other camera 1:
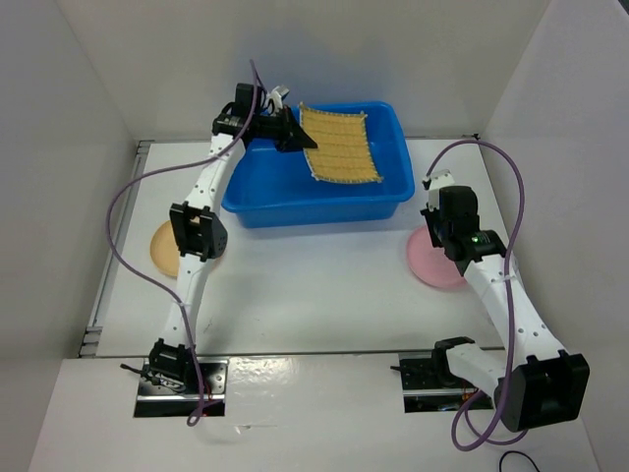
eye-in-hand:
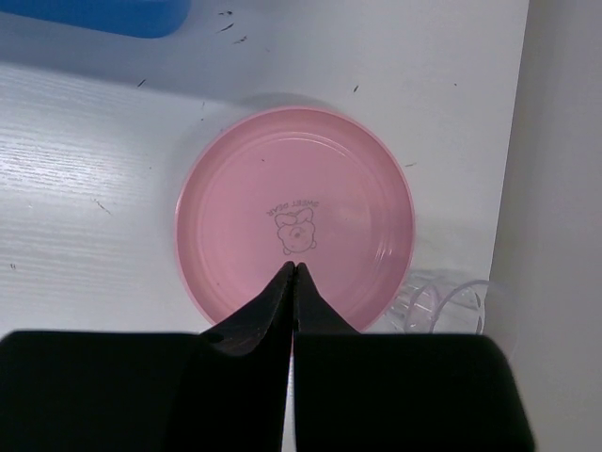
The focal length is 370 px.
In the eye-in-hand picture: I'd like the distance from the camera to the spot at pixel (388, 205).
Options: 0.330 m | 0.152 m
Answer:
0.330 m
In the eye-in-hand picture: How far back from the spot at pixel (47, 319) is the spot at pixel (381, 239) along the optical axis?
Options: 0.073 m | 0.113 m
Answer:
0.073 m
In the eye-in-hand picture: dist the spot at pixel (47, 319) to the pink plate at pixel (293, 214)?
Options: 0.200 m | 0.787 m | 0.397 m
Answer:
0.200 m
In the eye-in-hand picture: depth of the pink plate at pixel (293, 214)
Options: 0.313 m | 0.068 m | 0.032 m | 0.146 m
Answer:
0.313 m
